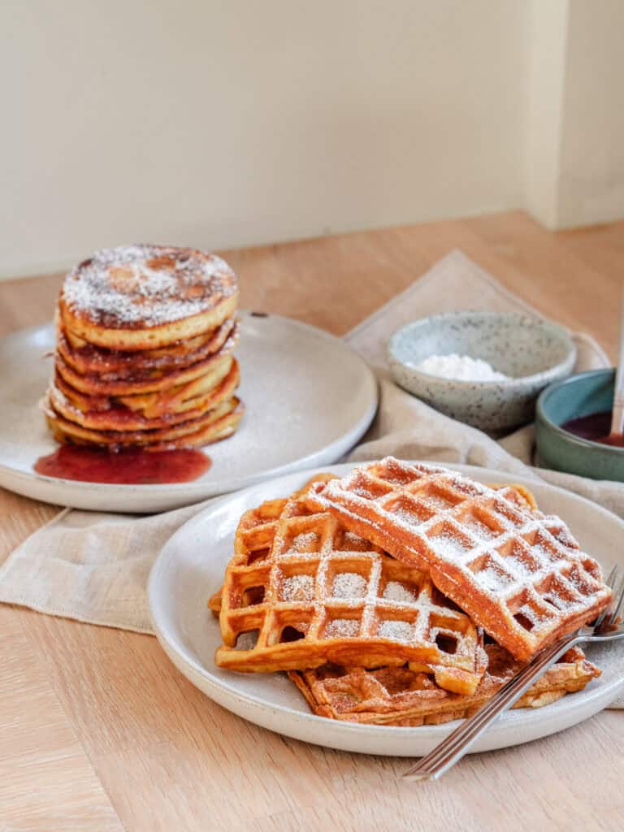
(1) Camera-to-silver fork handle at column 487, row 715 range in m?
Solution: The depth is 0.772 m.
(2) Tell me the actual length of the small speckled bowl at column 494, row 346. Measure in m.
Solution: It measures roughly 0.116 m.
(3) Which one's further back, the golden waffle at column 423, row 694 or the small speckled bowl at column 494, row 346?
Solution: The small speckled bowl is farther.
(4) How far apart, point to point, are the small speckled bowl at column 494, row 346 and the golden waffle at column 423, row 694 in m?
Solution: Looks like 0.409 m.
